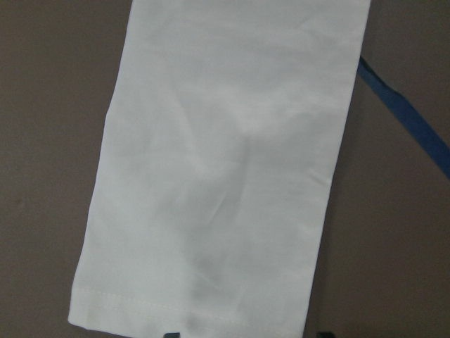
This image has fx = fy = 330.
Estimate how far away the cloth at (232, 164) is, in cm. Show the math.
Physical size ≈ 12.4 cm
Opposite edges: (103, 139), (330, 184)
Size in pixels = √((330 - 103)² + (184 - 139)²) = 231 px
Depth = focal length × physical size / size in pixels = 330 × 12.4 / 231 = 17.7 cm
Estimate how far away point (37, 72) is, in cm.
19.3
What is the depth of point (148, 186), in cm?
17.5
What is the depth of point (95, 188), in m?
0.179
